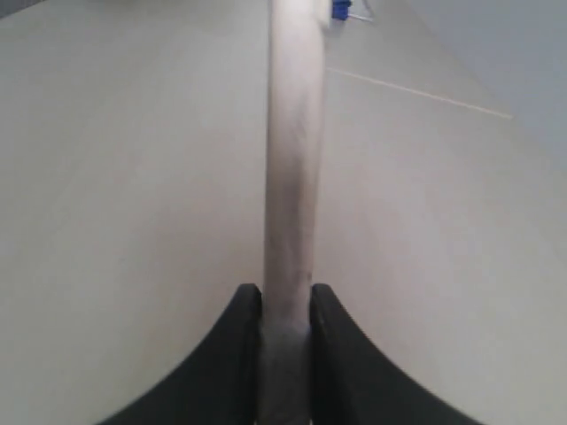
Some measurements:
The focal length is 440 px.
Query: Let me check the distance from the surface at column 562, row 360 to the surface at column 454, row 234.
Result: 0.121 m
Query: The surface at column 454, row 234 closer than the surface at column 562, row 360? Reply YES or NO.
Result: NO
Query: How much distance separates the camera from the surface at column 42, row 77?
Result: 0.419 m
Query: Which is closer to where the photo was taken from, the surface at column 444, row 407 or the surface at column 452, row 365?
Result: the surface at column 444, row 407
